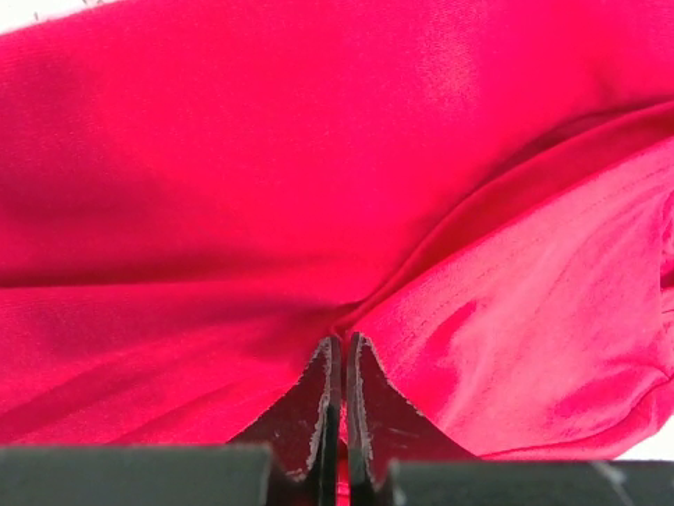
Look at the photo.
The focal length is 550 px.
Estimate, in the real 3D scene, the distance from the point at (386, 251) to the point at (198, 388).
Straight line: 66 mm.
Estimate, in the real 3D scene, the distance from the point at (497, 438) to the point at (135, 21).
Straight line: 196 mm.
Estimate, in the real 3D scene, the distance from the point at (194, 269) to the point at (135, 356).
Straight line: 26 mm.
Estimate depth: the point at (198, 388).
146 mm, roughly.
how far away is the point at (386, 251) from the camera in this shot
164 mm.
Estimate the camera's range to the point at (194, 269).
I'd say 139 mm.
